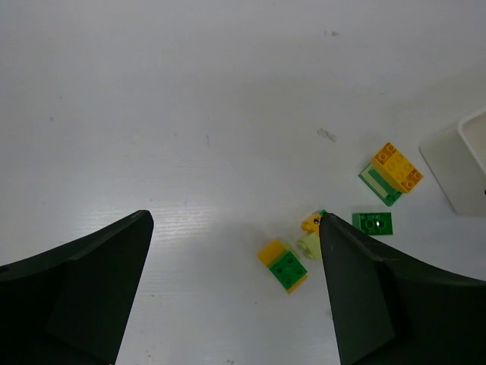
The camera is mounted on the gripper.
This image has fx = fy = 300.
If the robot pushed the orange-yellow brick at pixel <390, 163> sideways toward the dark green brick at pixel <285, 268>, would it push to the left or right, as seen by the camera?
left
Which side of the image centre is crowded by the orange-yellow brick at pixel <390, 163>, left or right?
right
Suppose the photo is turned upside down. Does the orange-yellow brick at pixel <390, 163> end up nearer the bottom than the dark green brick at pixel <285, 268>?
yes
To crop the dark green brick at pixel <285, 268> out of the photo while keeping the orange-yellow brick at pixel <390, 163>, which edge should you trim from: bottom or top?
bottom
